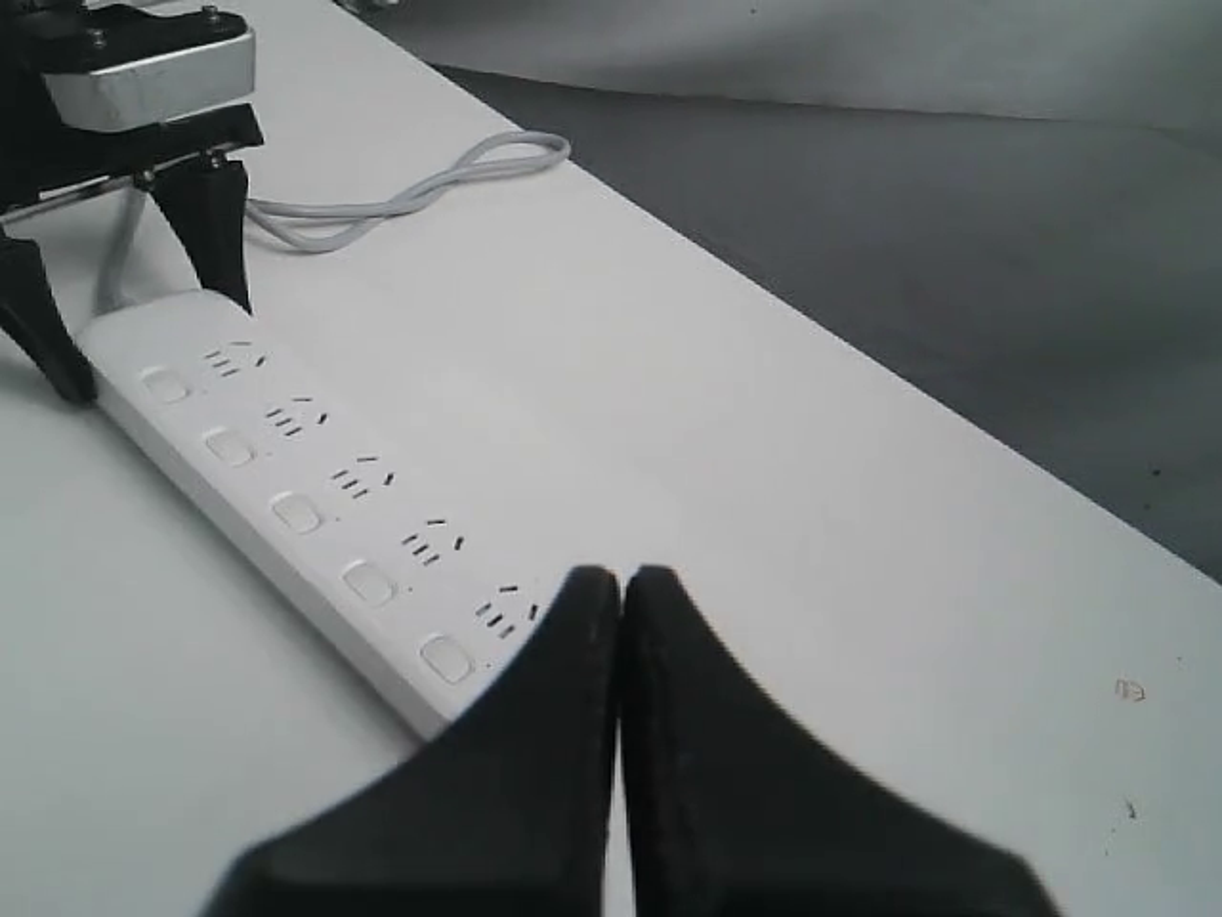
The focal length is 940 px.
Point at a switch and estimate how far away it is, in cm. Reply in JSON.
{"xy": [367, 581], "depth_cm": 35.5}
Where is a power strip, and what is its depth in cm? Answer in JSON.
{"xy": [340, 524], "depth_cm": 37.0}
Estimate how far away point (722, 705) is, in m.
0.08
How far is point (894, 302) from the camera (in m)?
0.89
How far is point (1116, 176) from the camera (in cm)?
74.0
